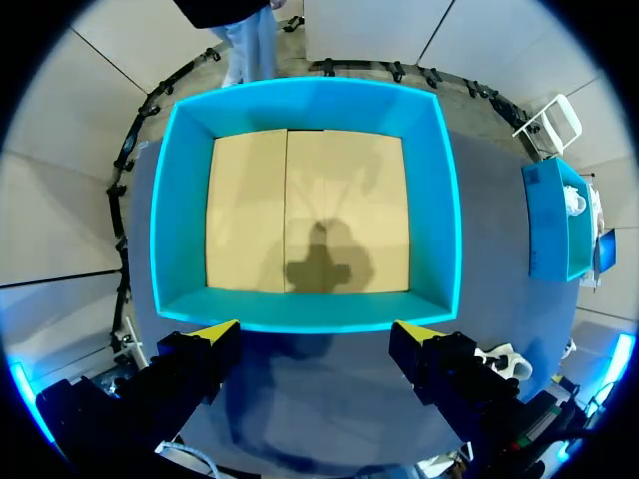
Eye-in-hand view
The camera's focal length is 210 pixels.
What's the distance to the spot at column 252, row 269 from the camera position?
The spot at column 252, row 269 sits about 34 cm away.
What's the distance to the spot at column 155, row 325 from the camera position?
The spot at column 155, row 325 sits about 34 cm away.
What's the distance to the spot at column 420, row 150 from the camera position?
The spot at column 420, row 150 sits about 27 cm away.
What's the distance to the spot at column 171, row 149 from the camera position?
The spot at column 171, row 149 sits about 22 cm away.
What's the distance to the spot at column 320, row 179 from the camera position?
The spot at column 320, row 179 sits about 34 cm away.
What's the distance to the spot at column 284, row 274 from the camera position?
The spot at column 284, row 274 sits about 34 cm away.
